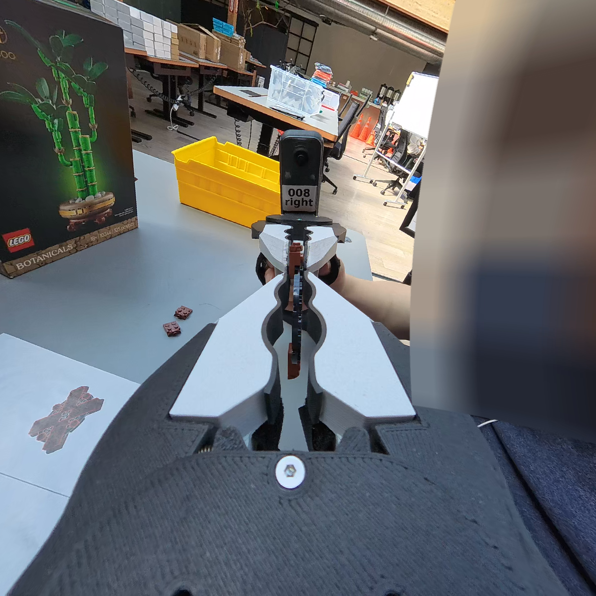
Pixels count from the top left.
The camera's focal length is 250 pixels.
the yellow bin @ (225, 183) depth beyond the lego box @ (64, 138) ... 22.3 centimeters
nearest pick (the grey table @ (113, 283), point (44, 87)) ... Point (44, 87)
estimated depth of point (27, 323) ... 27.4 centimeters
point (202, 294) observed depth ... 38.4 centimeters
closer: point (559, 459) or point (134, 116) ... Point (559, 459)
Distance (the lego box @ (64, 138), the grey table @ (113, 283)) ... 17.3 centimeters
